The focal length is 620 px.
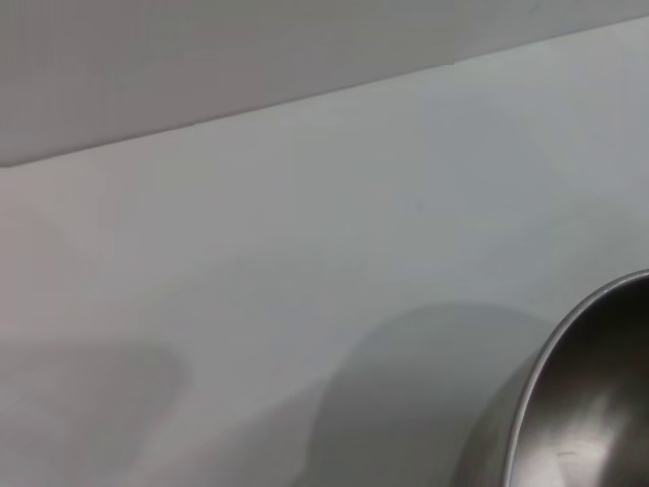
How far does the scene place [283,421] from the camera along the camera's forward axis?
0.897ft

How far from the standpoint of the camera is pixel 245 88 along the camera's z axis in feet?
1.141

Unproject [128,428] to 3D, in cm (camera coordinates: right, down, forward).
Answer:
(-7.8, 7.6, 25.8)

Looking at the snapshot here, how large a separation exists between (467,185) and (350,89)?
98 mm

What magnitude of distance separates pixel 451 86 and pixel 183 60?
0.207 metres

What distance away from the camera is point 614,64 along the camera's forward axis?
513 mm

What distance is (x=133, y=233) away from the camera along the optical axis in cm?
31.2

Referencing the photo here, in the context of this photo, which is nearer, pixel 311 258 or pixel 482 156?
pixel 311 258

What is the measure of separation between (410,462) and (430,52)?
0.863 ft

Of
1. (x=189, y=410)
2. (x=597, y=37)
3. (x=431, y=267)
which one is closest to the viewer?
(x=189, y=410)

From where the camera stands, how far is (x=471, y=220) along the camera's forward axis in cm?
36.9

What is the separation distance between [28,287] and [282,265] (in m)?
0.119

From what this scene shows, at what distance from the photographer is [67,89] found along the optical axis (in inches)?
11.33

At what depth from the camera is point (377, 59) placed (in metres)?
0.389

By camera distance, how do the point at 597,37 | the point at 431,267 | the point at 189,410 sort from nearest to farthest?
the point at 189,410 → the point at 431,267 → the point at 597,37

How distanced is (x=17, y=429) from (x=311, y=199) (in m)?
0.184

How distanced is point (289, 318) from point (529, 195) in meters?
0.188

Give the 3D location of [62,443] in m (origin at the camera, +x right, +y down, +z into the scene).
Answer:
(-0.102, 0.079, 0.250)

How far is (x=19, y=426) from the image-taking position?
0.819 ft

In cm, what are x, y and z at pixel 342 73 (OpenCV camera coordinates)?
(1.5, -10.6, 38.1)

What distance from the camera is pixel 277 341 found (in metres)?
0.295

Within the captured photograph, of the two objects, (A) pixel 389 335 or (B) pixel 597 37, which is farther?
(B) pixel 597 37

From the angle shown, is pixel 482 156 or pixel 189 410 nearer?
pixel 189 410
